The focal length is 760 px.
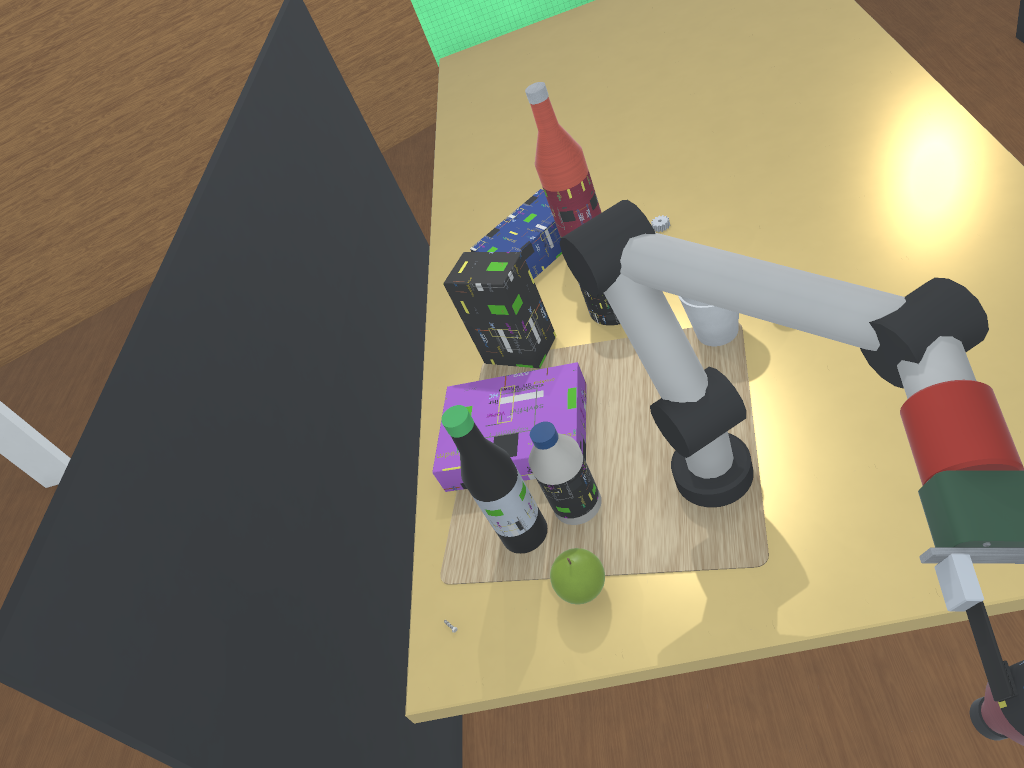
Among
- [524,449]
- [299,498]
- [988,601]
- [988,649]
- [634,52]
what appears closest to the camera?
[988,649]

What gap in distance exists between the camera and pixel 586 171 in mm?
1169

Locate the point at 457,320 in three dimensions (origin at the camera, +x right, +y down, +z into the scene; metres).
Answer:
(-0.092, -0.107, 1.286)

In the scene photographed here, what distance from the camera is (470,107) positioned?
71.76 inches

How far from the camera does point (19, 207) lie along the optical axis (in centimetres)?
332.4

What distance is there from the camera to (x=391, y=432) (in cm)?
178.2

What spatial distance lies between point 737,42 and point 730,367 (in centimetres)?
92.7

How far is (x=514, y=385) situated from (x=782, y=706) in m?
0.961

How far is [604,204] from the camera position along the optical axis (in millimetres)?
1369

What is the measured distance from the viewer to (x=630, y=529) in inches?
35.52

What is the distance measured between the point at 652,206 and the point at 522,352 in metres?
0.397

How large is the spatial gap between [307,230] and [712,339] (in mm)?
960

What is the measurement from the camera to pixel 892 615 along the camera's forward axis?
0.743 m

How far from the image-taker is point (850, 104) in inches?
52.09

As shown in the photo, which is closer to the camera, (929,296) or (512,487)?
(929,296)

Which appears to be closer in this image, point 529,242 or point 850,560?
point 850,560

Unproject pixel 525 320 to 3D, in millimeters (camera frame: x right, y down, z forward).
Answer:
(19, -90, 1085)
